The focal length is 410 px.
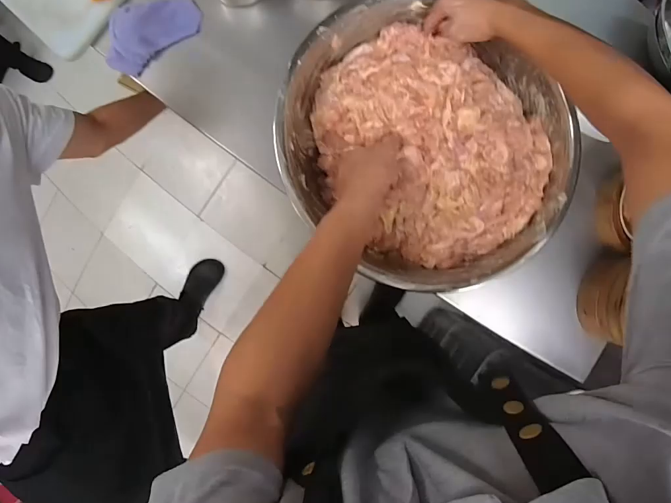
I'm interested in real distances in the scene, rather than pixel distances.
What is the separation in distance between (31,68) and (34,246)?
155.9cm

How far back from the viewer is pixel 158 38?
54.0cm

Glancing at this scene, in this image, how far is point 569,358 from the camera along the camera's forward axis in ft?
1.994

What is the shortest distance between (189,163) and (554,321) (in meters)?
1.282

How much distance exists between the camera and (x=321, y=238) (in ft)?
1.252

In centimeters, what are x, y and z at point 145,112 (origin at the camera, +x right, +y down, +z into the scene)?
(-36.5, -24.4, 68.1)

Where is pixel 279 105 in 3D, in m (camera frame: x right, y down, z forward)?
(-0.067, -0.168, 0.454)

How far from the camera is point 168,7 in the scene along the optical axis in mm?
531

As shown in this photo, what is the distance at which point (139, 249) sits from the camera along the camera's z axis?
4.575 ft

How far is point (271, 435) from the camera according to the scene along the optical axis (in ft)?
0.933

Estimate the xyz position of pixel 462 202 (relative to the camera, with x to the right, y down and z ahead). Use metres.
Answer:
(0.153, -0.058, 0.477)

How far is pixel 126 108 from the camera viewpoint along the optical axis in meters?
0.651

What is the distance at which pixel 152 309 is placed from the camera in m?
0.920

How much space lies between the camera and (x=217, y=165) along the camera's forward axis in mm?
1431

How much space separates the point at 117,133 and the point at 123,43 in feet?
0.630
